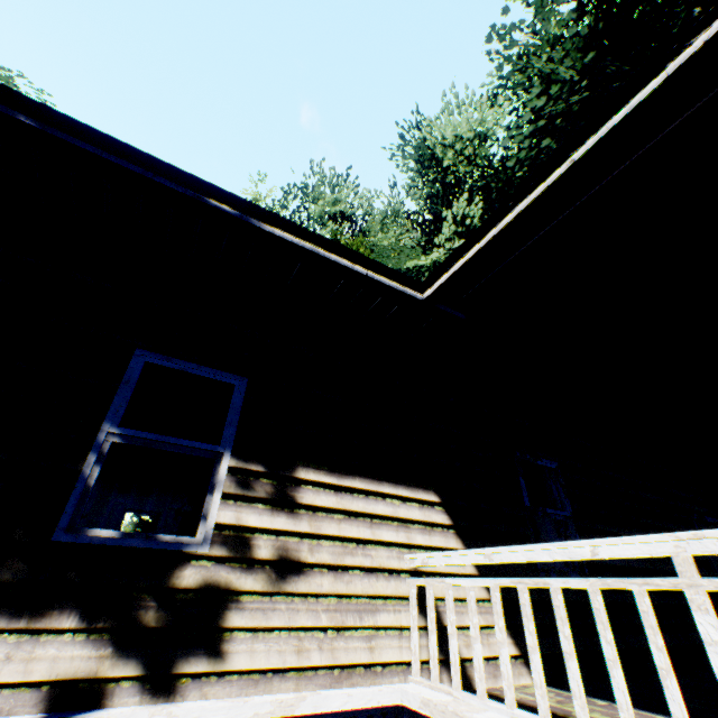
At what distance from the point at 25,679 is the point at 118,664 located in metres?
0.47

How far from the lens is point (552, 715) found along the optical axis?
2.77m

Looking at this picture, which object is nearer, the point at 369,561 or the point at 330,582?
the point at 330,582

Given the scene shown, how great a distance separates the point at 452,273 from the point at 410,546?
285 cm

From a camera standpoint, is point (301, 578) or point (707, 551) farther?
point (301, 578)

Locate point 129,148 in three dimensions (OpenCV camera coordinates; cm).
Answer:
(-171, -156, 267)

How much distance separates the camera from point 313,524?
3393 millimetres

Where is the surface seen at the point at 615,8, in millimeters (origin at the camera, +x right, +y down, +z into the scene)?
(6064, -8293, 8492)

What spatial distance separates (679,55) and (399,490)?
4.03 m

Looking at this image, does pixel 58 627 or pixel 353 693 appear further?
pixel 353 693

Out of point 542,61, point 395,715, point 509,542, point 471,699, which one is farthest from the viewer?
point 542,61

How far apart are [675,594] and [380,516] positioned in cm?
558

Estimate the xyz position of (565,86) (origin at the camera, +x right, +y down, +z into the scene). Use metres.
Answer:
(5.09, -6.68, 8.82)

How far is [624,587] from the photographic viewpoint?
2.04m

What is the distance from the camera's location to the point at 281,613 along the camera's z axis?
2939mm

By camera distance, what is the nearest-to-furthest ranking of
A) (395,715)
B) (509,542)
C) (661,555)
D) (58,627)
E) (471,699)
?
(661,555) → (58,627) → (471,699) → (395,715) → (509,542)

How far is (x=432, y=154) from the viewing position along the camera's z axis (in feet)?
43.2

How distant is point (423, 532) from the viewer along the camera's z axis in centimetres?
394

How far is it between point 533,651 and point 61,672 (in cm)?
300

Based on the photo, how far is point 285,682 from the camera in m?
2.75

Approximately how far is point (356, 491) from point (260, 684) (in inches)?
65.2

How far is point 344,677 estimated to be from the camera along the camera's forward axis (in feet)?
9.71

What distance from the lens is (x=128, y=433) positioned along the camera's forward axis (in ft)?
9.75
